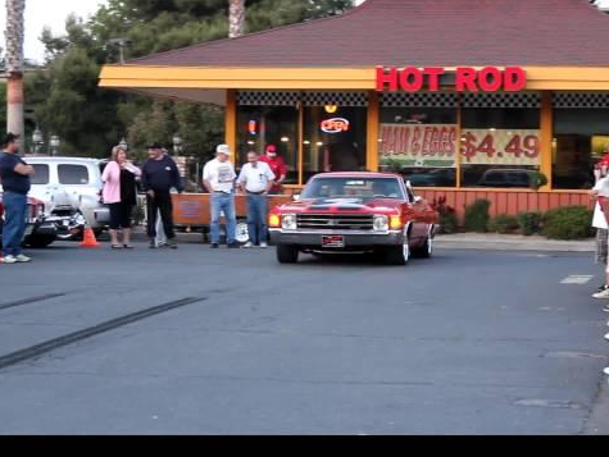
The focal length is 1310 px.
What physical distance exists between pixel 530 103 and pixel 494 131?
102cm

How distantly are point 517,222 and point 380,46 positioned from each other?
5.55 meters

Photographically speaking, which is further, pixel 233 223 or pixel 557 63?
pixel 557 63

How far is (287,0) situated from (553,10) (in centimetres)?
2316

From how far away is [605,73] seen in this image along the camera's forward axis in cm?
2717

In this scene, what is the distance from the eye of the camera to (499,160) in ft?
97.3

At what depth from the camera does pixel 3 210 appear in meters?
19.7

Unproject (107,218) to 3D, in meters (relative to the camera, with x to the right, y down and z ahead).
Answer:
(-3.84, -0.20, 25.40)

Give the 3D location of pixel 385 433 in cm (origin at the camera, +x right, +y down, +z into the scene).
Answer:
(46, 118, 756)

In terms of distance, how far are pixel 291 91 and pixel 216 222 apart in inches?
312

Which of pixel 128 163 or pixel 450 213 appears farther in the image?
pixel 450 213

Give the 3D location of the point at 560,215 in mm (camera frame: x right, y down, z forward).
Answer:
(5154, -259, 26410)

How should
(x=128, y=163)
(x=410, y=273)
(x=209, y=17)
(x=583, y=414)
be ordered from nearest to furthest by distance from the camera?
1. (x=583, y=414)
2. (x=410, y=273)
3. (x=128, y=163)
4. (x=209, y=17)

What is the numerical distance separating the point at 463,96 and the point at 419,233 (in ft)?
32.9

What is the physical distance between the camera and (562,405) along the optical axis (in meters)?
8.59

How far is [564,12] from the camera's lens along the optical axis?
31415 mm

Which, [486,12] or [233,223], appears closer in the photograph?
[233,223]

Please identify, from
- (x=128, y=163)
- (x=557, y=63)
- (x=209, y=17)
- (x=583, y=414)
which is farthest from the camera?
(x=209, y=17)

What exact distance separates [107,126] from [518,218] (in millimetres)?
28139

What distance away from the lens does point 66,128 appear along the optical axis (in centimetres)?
5102

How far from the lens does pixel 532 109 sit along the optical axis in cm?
2952

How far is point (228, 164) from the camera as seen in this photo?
22.7 metres

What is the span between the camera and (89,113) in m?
51.2
